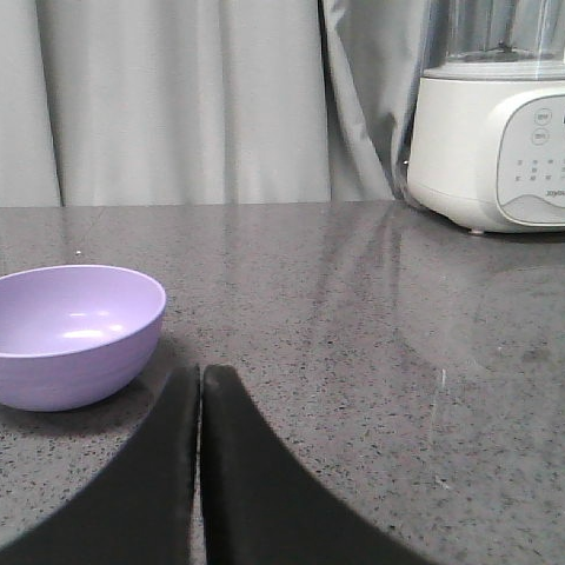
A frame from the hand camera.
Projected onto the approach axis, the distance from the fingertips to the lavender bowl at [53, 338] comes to 0.259 m.
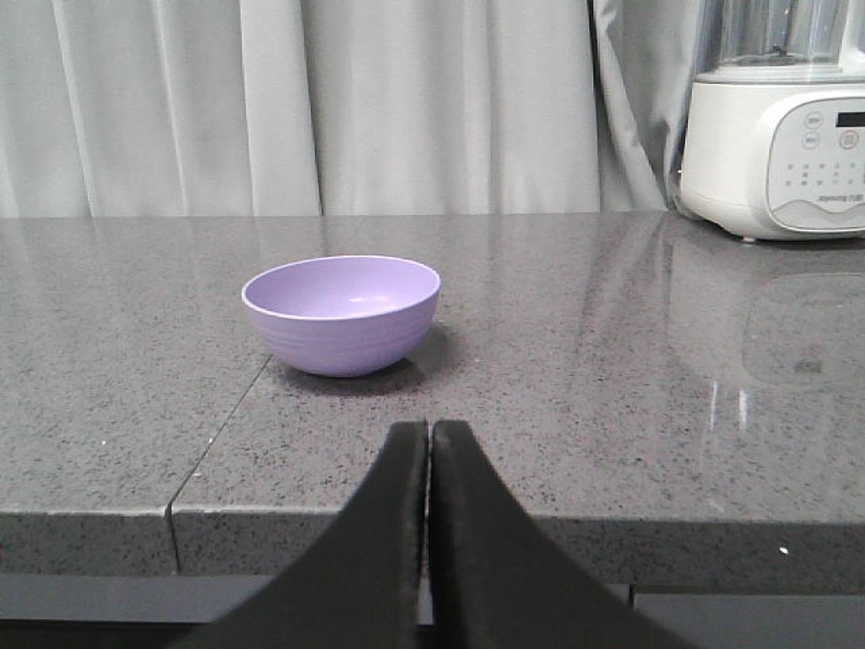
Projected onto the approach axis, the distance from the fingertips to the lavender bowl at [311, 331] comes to 0.265 m.
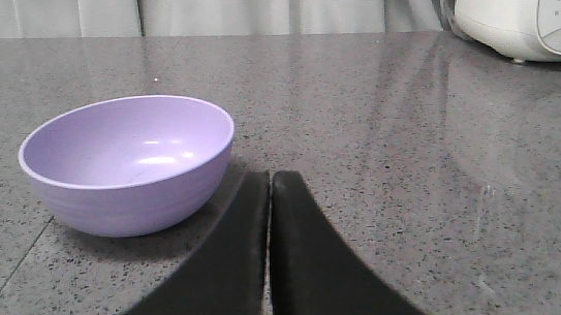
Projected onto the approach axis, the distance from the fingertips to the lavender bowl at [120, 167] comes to 0.231 m.
